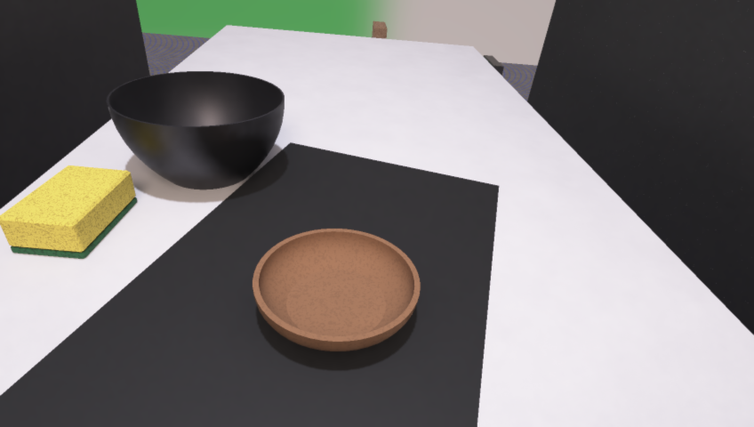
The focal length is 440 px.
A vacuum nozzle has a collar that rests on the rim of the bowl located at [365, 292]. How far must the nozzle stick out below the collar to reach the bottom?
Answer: about 2.4 centimeters
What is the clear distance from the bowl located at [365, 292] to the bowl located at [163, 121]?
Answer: about 11.3 centimeters
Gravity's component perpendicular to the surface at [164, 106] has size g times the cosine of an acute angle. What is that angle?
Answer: about 72 degrees
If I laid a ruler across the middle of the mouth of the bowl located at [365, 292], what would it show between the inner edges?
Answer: about 10.8 centimeters
